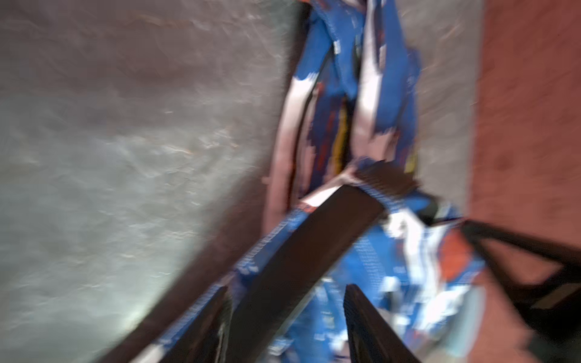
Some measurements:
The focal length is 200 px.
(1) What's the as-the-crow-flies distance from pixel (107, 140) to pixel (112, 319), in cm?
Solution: roughly 12.8cm
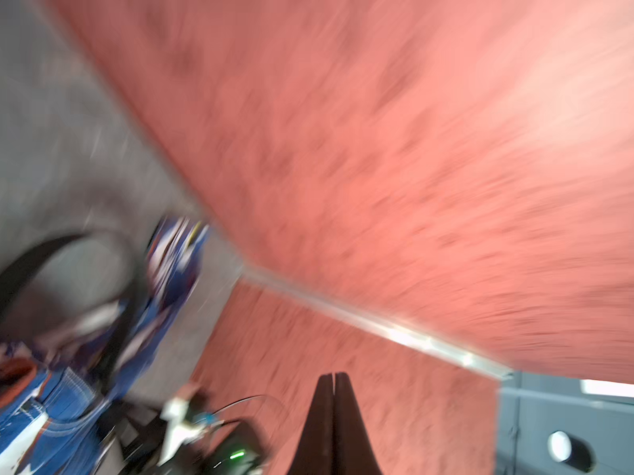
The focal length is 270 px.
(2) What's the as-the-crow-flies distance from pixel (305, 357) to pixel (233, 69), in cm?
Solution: roughly 82.8cm
